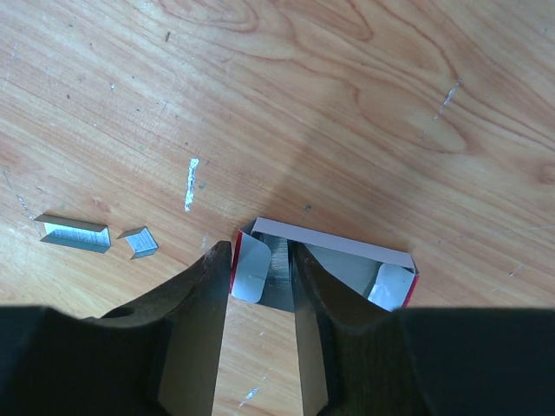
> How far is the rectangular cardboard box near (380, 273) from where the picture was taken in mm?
~142 mm.
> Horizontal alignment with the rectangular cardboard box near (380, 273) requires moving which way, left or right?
Right.
